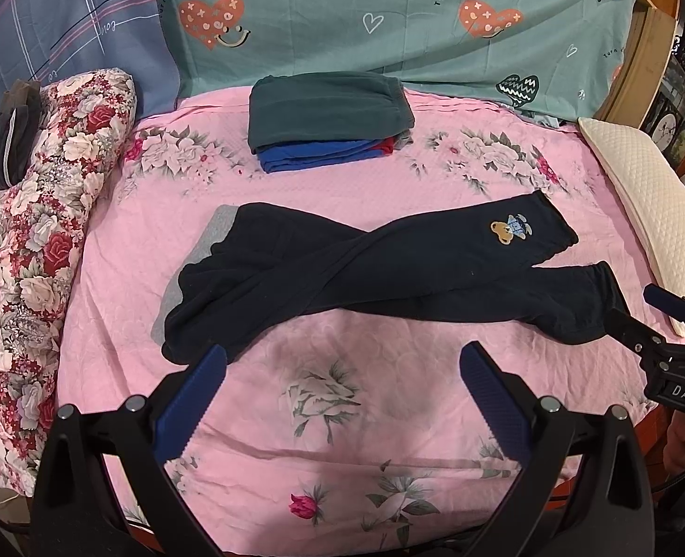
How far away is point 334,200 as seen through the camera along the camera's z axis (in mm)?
406

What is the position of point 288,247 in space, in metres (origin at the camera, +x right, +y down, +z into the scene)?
(-0.065, -0.037, 0.344)

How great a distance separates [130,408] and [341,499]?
0.239 meters

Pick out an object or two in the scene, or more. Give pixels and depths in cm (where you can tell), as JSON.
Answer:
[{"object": "white pillow", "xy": [655, 225]}, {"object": "floral quilt roll", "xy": [47, 207]}, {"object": "pink floral bedspread", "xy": [341, 407], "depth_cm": 27.0}, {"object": "teal heart-print sheet", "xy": [388, 20], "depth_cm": 40.7}]

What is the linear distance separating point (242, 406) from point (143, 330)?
0.163 metres

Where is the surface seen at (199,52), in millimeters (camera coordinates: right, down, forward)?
(-326, -504, 435)

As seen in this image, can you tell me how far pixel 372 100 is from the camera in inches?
15.57

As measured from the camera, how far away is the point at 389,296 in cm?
31.1

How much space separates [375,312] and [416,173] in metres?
0.256

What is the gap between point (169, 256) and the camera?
34.7 cm

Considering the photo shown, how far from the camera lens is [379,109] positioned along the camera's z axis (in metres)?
0.391

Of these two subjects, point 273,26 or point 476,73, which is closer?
point 273,26

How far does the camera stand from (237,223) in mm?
356

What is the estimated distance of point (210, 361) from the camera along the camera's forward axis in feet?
0.313

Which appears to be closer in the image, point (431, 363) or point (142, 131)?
point (431, 363)

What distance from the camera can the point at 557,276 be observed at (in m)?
0.346

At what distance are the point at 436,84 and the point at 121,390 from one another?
2.696ft

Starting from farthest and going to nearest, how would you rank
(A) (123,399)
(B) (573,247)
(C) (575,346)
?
(B) (573,247)
(C) (575,346)
(A) (123,399)
